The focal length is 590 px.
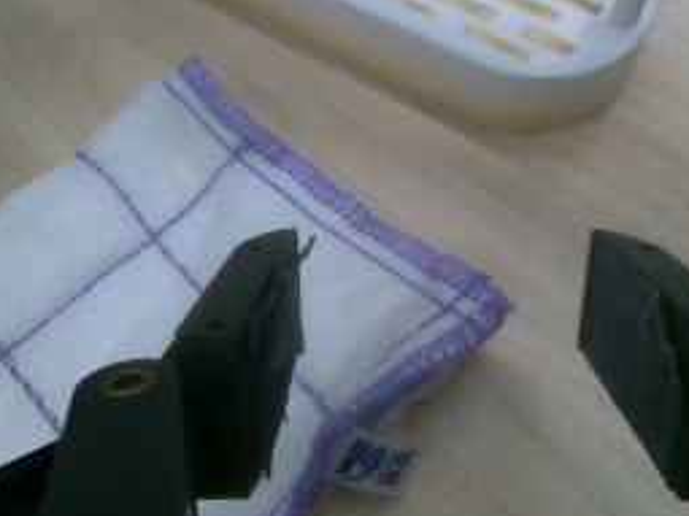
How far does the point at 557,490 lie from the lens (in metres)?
0.14

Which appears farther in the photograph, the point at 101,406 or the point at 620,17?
the point at 620,17

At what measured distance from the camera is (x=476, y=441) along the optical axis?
0.464 ft

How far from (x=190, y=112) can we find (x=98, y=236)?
44 millimetres

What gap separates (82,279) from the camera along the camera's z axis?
0.17 meters

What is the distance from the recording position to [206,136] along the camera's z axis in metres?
0.17

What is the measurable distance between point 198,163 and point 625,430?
0.13 metres

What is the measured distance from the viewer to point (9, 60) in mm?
206

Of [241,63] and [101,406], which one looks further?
[241,63]

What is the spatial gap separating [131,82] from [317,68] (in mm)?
62

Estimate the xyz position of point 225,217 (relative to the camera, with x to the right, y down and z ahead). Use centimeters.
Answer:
(-3.3, -1.1, 16.6)

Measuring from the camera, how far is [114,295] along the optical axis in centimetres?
16.6

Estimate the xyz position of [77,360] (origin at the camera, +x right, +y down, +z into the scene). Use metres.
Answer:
(-0.070, 0.027, 0.161)

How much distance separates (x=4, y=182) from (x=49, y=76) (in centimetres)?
4.0

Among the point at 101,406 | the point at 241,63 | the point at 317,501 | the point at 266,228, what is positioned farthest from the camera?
the point at 241,63

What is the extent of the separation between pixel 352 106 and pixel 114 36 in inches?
3.50

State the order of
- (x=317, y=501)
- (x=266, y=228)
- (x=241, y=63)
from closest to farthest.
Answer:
(x=317, y=501), (x=266, y=228), (x=241, y=63)

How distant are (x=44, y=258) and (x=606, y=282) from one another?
0.15 m

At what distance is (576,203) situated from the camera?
0.523ft

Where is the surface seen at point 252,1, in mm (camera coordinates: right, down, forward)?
(-30, -85, 194)

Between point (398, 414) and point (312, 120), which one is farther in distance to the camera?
point (312, 120)

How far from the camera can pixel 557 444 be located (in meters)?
0.14

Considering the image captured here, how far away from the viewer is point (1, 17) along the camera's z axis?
213mm
